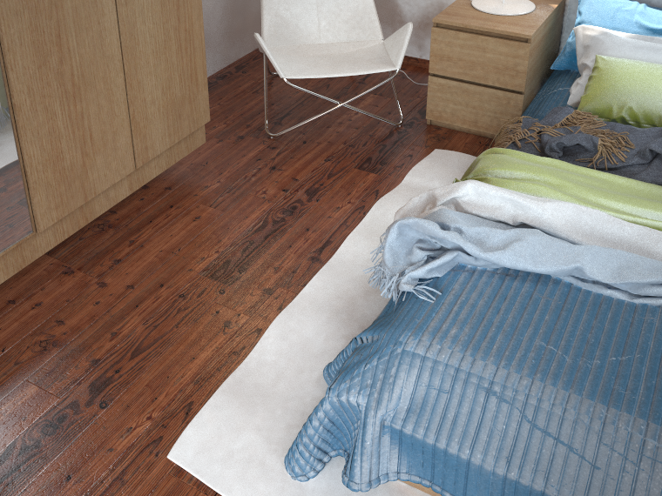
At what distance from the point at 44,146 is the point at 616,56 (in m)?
2.13

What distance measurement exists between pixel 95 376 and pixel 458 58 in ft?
6.33

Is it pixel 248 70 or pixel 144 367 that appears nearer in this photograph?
pixel 144 367

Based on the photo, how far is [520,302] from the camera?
2.01 metres

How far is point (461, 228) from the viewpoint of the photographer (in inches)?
82.6

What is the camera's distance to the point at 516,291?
205 centimetres

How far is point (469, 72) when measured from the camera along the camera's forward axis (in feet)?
10.5

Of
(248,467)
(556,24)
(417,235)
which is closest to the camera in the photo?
(248,467)

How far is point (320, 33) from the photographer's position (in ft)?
11.6

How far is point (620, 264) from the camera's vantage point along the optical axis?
206 centimetres

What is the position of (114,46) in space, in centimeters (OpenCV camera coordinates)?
(-70, -64, 237)

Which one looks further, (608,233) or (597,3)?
(597,3)

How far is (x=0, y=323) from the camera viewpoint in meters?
2.38

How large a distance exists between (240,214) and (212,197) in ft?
0.56

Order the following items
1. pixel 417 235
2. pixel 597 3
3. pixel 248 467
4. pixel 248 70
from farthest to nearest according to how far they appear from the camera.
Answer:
pixel 248 70, pixel 597 3, pixel 417 235, pixel 248 467

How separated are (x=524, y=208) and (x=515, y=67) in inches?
43.6

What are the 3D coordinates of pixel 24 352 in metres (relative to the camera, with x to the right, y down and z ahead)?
(-0.89, 0.30, 2.28)

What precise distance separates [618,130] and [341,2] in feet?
4.94

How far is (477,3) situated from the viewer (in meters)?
3.29

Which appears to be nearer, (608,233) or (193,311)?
(608,233)

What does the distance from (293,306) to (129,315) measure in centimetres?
50

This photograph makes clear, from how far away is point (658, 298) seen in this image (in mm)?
2003

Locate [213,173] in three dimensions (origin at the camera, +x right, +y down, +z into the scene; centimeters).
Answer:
(-48, -30, 309)
